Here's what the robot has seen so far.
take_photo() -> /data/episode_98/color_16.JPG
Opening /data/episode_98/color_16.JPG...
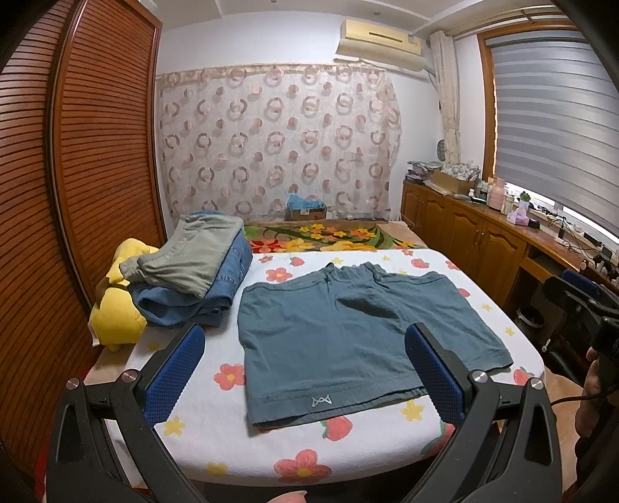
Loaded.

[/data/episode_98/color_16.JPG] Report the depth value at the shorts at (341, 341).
0.311 m
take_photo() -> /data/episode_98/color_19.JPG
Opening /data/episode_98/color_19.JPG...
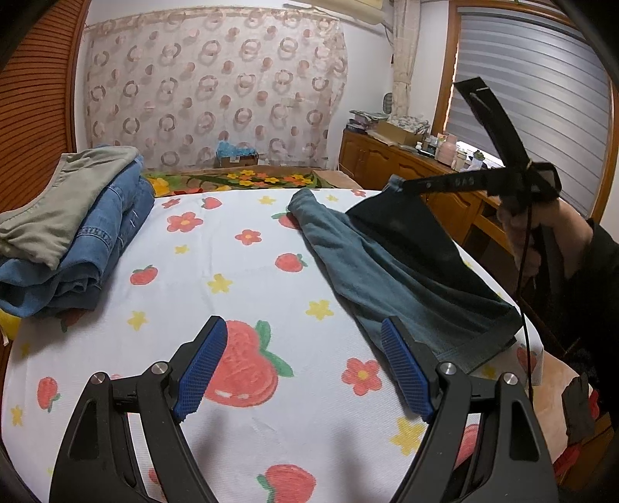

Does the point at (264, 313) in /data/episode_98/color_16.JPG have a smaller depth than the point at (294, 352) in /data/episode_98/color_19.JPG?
no
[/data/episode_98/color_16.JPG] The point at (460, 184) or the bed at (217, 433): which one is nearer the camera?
the bed at (217, 433)
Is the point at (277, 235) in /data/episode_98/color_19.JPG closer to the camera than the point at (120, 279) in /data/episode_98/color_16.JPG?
yes
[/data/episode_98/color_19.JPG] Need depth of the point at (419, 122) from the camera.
1.496 m
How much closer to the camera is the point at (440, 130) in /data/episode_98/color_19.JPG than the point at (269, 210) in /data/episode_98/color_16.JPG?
0.603 m
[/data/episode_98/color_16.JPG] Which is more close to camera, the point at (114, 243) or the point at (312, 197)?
the point at (114, 243)
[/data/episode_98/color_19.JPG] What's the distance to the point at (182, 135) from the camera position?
1.454 m
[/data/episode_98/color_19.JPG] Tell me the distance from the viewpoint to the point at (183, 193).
0.900 m
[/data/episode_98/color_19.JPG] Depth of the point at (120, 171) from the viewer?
0.208 m
